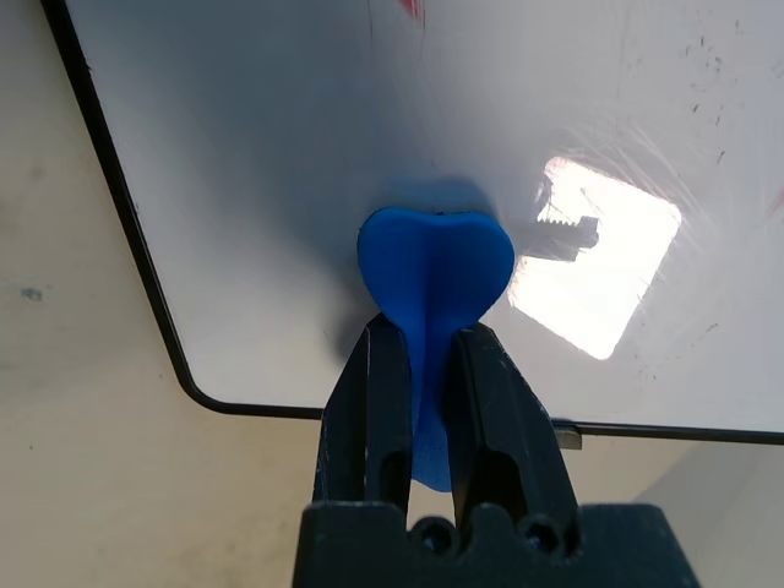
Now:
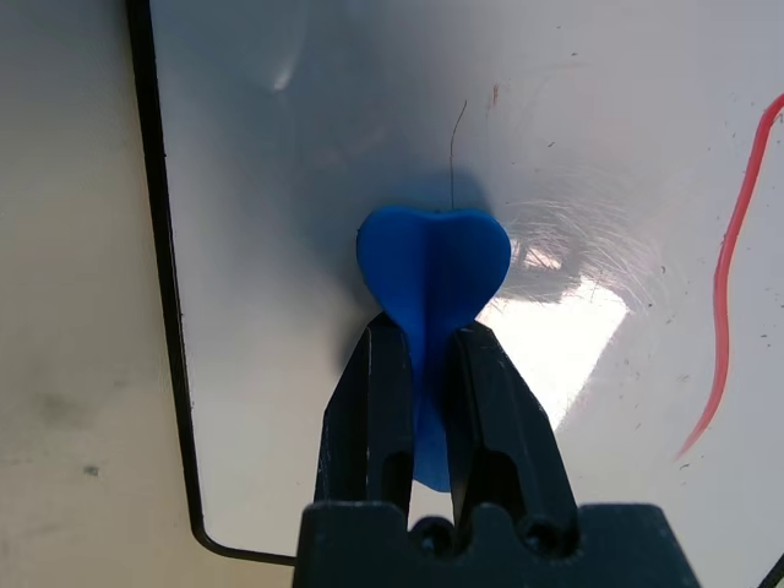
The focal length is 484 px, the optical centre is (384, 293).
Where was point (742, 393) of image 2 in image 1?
out of view
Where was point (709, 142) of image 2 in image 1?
out of view
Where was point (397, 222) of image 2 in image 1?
moved
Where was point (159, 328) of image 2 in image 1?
[65, 105]
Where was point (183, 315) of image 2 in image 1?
[88, 81]
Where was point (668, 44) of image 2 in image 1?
out of view
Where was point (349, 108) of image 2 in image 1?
out of view
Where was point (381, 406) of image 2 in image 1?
on the gripper
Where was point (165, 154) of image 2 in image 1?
out of view
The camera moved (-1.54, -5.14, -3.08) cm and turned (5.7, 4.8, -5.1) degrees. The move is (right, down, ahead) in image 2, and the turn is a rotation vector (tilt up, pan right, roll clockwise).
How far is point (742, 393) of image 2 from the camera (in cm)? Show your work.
Same point in image 1: out of view, so can't triangulate
Depth by eye ≈ 15.3 cm
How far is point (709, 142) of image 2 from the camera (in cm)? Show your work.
Same point in image 1: out of view, so can't triangulate
Depth by eye ≈ 11.8 cm
